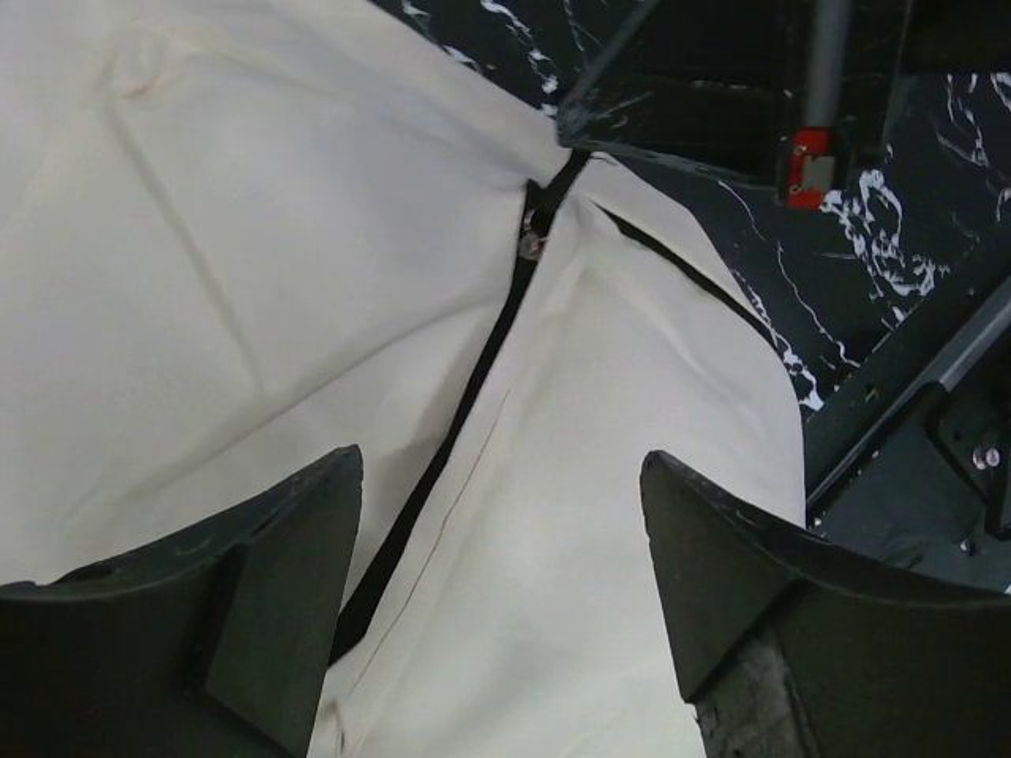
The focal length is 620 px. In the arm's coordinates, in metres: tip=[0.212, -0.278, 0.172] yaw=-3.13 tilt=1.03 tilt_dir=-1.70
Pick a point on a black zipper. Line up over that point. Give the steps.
Black zipper: at (473, 397)
Spot straight below the gripper: (447, 467)
Gap right in the picture ≈ 0.008 m
Gap up in the picture ≈ 0.027 m
Picture right, in the arm's axes = (cos(yaw), sin(yaw)) = (cos(-3.13), sin(-3.13)) = (-1.000, -0.012)
Picture up, in the arm's axes = (-sin(yaw), cos(yaw)) = (0.012, -1.000)
Move = gap right × picture right + gap up × picture up = 0.008 × (-1.000, -0.012) + 0.027 × (0.012, -1.000) = (-0.008, -0.027) m
Goal = tip + move = (0.212, -0.278) + (-0.008, -0.027) = (0.204, -0.305) m
Length of the move = √((-0.008)² + (-0.027)²) = 0.028 m
Lined up already (within 0.02 m)? 0.028 ≥ 0.02, so no
